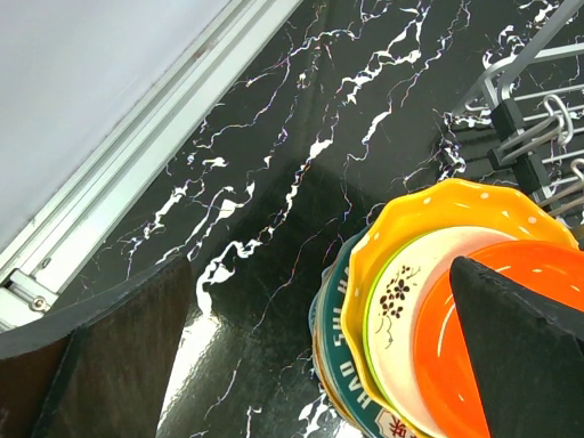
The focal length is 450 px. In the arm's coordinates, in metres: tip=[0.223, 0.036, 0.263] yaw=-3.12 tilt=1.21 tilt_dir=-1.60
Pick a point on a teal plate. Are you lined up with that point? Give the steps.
Teal plate: at (388, 430)
Going straight down, the gripper lands at: (287, 331)
Gap right in the picture ≈ 0.070 m
Gap up in the picture ≈ -0.072 m
Picture right, in the arm's axes = (cos(yaw), sin(yaw)) = (cos(-3.12), sin(-3.12)) = (-1.000, -0.022)
Picture up, in the arm's axes = (-sin(yaw), cos(yaw)) = (0.022, -1.000)
Move = gap right * picture right + gap up * picture up = 0.070 * (-1.000, -0.022) + (-0.072) * (0.022, -1.000) = (-0.072, 0.070) m
Target = tip + move = (0.223, 0.036) + (-0.072, 0.070) = (0.151, 0.106) m
Distance to move = sqrt((-0.072)^2 + 0.070^2) = 0.100 m
Lined up (within 0.02 m)? 0.100 >= 0.02, so no
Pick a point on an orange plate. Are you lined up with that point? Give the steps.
Orange plate: at (558, 272)
Going straight down, the gripper lands at: (287, 331)
Gap right in the picture ≈ 0.171 m
Gap up in the picture ≈ 0.030 m
Picture right, in the arm's axes = (cos(yaw), sin(yaw)) = (cos(-3.12), sin(-3.12)) = (-1.000, -0.022)
Picture up, in the arm's axes = (-sin(yaw), cos(yaw)) = (0.022, -1.000)
Move = gap right * picture right + gap up * picture up = 0.171 * (-1.000, -0.022) + 0.030 * (0.022, -1.000) = (-0.170, -0.034) m
Target = tip + move = (0.223, 0.036) + (-0.170, -0.034) = (0.053, 0.002) m
Distance to move = sqrt((-0.170)^2 + (-0.034)^2) = 0.173 m
Lined up (within 0.02 m)? 0.173 >= 0.02, so no
